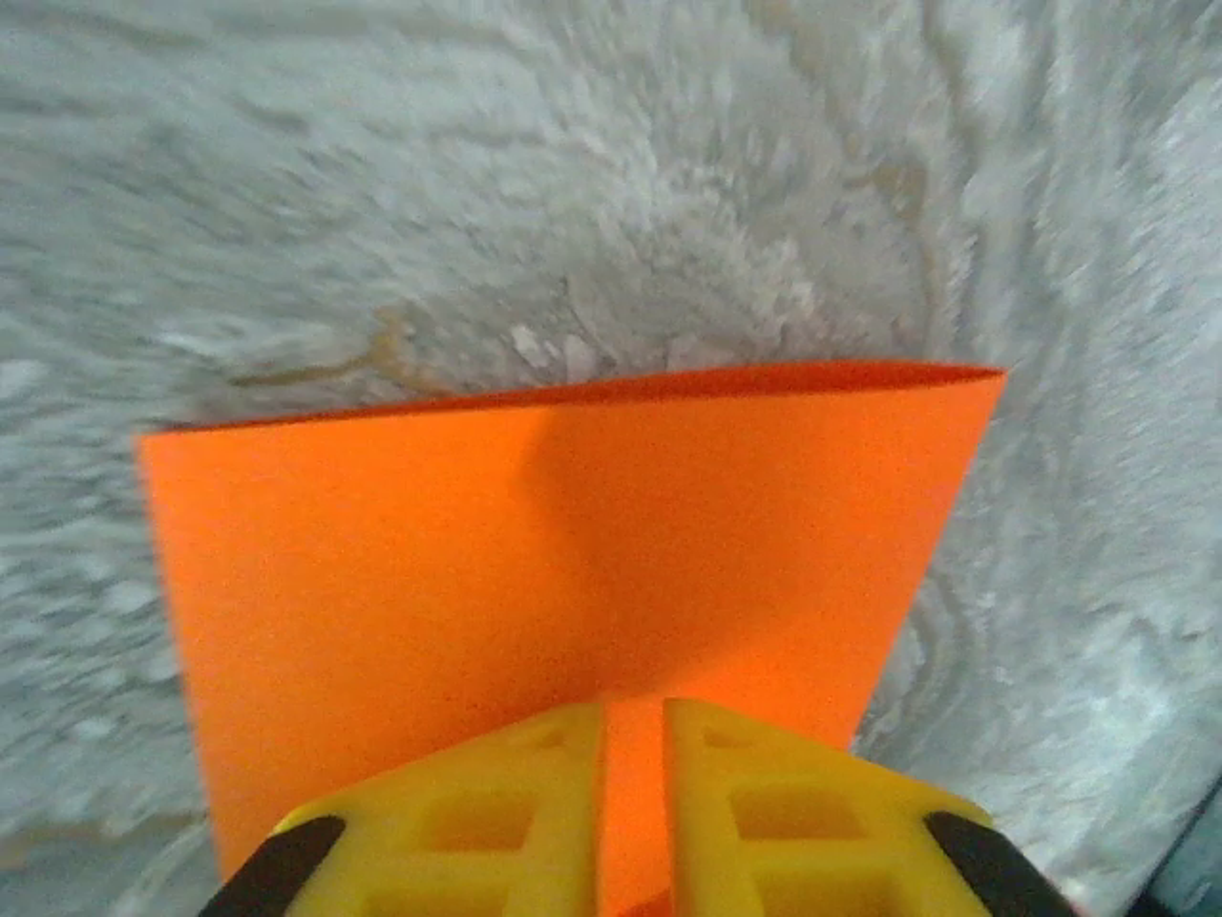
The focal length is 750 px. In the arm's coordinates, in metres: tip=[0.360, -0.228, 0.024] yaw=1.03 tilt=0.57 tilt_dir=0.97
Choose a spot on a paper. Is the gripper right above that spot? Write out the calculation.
Paper: pixel (573, 554)
Going straight down, the gripper lands at: (608, 714)
Gap right in the picture ≈ -0.004 m
Gap up in the picture ≈ 0.027 m
Picture right, in the arm's axes = (cos(yaw), sin(yaw)) = (cos(1.03), sin(1.03)) = (0.515, 0.857)
Picture up, in the arm's axes = (-sin(yaw), cos(yaw)) = (-0.857, 0.515)
Move = gap right * picture right + gap up * picture up = -0.004 * (0.515, 0.857) + 0.027 * (-0.857, 0.515) = (-0.025, 0.010) m
Target = tip + move = (0.360, -0.228) + (-0.025, 0.010) = (0.335, -0.218) m
Length of the move = sqrt((-0.025)^2 + 0.010^2) = 0.027 m
Lined up (within 0.02 m)? 0.027 >= 0.02, so no
